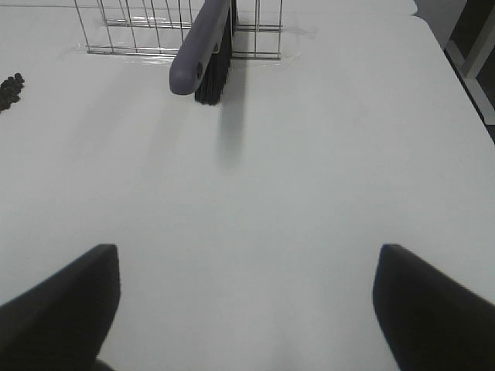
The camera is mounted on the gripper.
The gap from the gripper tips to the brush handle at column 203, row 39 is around 33 cm.
